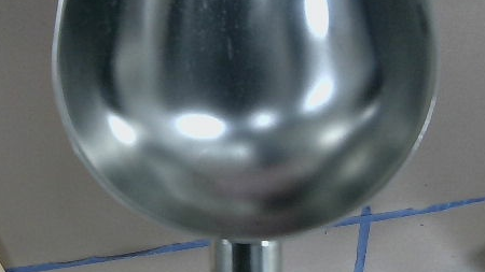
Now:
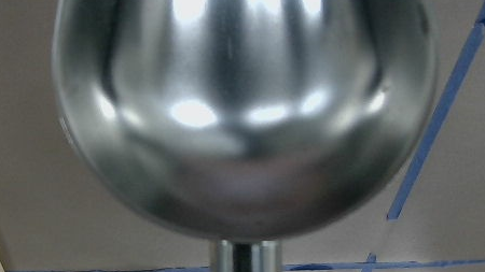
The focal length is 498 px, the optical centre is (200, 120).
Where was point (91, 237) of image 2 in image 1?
[80, 218]
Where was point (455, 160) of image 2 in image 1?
hidden
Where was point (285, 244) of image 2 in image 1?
hidden
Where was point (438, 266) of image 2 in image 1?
[436, 210]
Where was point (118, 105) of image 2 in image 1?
moved
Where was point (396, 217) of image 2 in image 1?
hidden
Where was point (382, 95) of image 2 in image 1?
moved
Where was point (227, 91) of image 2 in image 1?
moved
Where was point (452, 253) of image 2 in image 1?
[447, 193]
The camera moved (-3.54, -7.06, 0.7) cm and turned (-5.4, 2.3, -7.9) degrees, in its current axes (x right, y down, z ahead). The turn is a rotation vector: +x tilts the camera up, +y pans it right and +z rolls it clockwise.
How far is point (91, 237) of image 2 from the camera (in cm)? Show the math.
Same point in image 1: (80, 218)
Lens distortion: small
Corrected for the turn = (80, 218) rotated by (5.4, -2.3, 7.9) degrees = (51, 152)
Shift in y = 152 - 237 = -85 px
Pixels from centre = 152 - 120 = 32 px
Depth = (focal length · move down - pixels from centre · move ahead) / shift = (498 · (-7.06) - 32 · 0.7) / (-85) = (-3515.88 - 22.4) / (-85) = -3538.28 / (-85) = 41.6 cm
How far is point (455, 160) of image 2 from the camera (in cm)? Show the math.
Same point in image 1: hidden, so can't triangulate
Depth by eye ≈ 37.7 cm
